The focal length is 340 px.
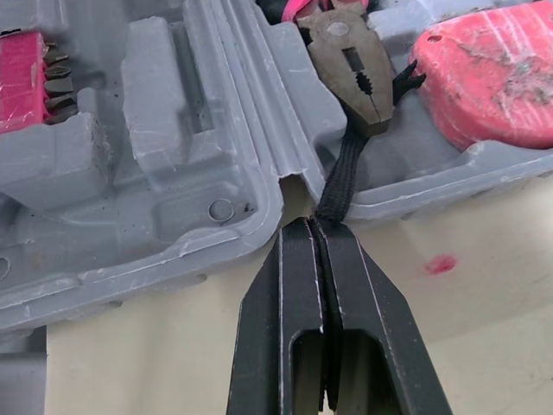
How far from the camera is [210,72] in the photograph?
11.7 centimetres

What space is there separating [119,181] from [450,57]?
0.117m

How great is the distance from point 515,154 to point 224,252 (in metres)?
0.091

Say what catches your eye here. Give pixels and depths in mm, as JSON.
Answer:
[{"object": "black strap", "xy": [341, 178], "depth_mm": 94}, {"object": "tape measure", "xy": [492, 73], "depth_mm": 108}]

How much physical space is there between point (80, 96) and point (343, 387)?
0.124 metres

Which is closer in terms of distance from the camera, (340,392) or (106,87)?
(340,392)

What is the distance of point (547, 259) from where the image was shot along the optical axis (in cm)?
9.9

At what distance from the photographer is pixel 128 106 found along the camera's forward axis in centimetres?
11.3

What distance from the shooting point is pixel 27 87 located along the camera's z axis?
0.380ft

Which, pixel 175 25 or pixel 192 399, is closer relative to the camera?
pixel 192 399

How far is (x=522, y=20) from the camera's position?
0.116 meters

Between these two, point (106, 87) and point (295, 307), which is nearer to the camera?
point (295, 307)

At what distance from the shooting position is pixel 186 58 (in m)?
0.126

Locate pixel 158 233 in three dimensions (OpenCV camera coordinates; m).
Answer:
(-0.036, 0.008, 0.103)

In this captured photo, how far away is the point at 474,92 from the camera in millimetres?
106

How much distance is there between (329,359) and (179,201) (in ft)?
0.221

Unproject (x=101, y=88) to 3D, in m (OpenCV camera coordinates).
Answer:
(-0.064, -0.043, 0.122)

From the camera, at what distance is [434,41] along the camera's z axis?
116 mm
